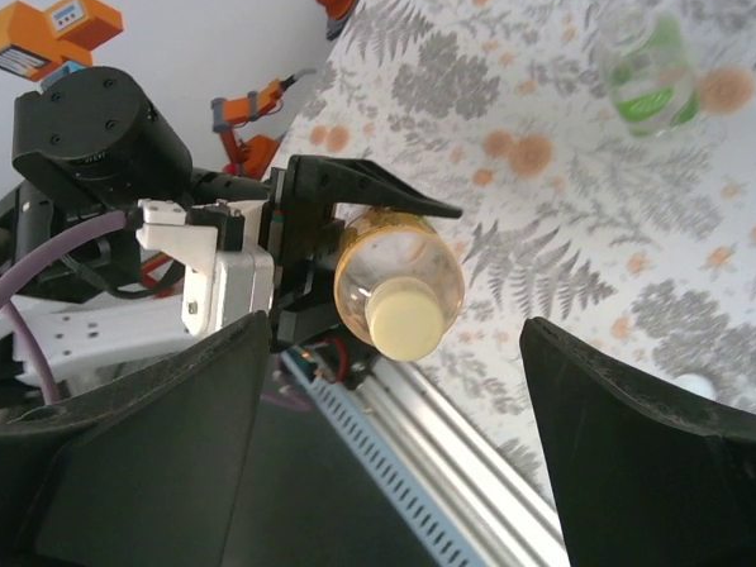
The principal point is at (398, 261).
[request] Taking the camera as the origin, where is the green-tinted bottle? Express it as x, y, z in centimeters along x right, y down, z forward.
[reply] [17.5, -13.2, 34.6]
